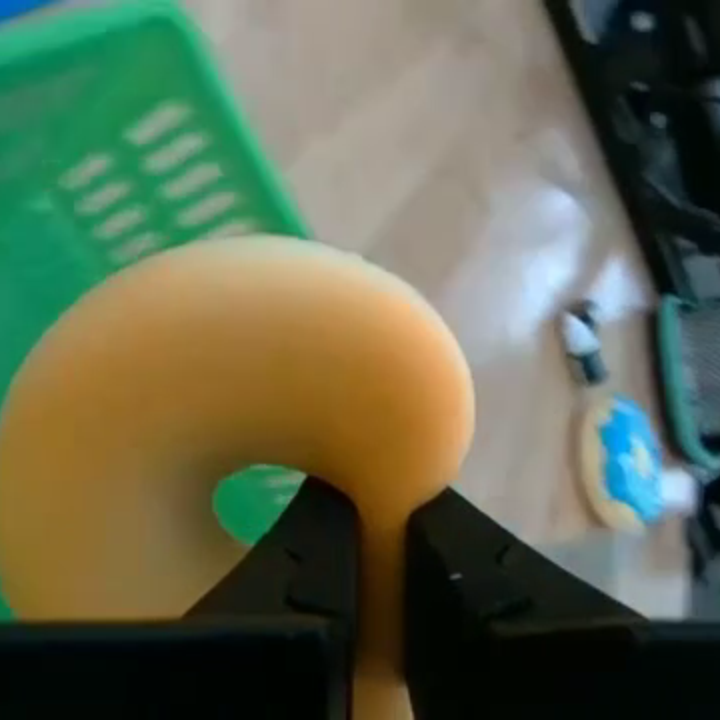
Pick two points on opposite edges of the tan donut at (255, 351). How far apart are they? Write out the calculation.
Actual size ≈ 5.8 cm
Opposite edges: (13, 384), (418, 503)
Apparent size = √((418 - 13)² + (503 - 384)²) = 422 px
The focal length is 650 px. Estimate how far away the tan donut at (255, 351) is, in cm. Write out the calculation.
Distance = focal length × actual size / apparent size = 650 × 5.8 / 422 = 8.9 cm
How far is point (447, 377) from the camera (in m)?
0.087
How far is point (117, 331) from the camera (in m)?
0.085
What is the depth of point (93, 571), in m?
0.089
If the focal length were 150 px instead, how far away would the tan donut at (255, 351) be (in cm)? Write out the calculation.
Distance = focal length × actual size / apparent size = 150 × 5.8 / 422 = 2.1 cm
